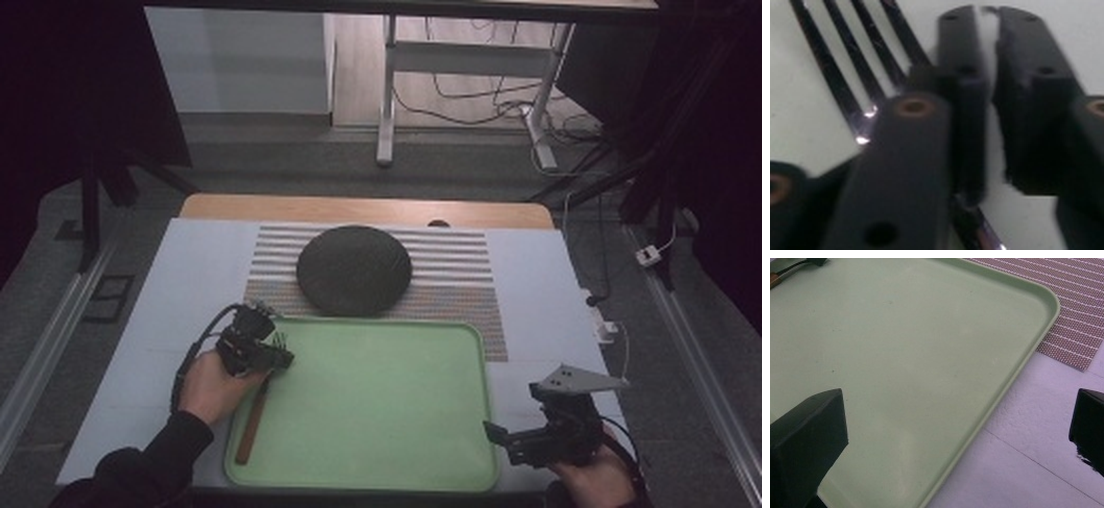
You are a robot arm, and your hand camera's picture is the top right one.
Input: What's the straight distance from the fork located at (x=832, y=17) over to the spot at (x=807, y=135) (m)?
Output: That's roughly 0.028 m.
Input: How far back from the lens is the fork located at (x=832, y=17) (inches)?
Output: 4.0 in.
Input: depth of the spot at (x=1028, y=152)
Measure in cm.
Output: I'd say 8.1 cm.
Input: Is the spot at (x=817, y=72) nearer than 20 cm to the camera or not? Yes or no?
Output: yes
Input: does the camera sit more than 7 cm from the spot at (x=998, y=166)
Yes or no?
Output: yes
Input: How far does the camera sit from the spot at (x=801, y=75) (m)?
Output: Looks like 0.100 m.
